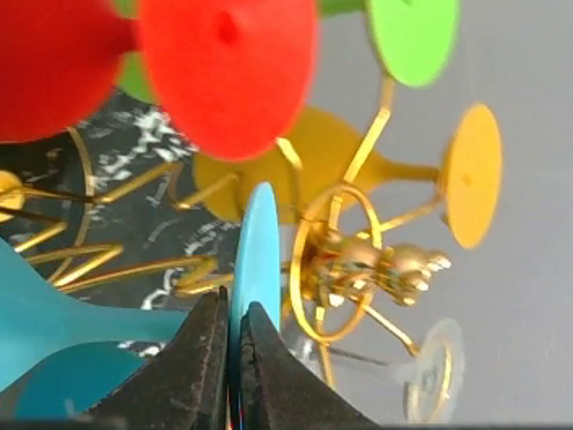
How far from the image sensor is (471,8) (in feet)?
1.62

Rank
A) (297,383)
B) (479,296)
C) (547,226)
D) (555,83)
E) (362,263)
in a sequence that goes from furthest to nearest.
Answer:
(479,296) → (547,226) → (555,83) → (362,263) → (297,383)

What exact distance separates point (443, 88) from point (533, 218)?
138 millimetres

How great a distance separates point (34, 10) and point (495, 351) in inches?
22.90

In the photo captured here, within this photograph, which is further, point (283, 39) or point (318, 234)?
point (318, 234)

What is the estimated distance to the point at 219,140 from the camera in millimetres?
179

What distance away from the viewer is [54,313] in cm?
16.3

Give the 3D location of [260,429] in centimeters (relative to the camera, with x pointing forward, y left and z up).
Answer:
(7.5, 0.3, -2.6)

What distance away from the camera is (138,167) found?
55.0cm

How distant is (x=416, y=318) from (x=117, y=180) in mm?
354

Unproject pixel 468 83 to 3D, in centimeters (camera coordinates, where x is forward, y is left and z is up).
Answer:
(52.6, -14.6, 10.6)

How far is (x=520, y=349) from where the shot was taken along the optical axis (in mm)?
646

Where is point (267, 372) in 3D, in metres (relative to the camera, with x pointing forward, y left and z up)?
(0.096, 0.003, -0.024)

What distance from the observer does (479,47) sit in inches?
19.94

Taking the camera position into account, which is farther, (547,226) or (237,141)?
(547,226)

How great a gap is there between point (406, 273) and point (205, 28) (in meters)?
0.12

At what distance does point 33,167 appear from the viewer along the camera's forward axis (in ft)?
1.47

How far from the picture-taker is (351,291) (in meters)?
0.25

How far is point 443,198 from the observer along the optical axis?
0.32 metres

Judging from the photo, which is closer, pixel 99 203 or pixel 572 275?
pixel 99 203

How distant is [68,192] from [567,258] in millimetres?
423

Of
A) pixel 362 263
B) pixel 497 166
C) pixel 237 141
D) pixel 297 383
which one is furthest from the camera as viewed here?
pixel 497 166

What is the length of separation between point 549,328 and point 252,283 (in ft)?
1.80
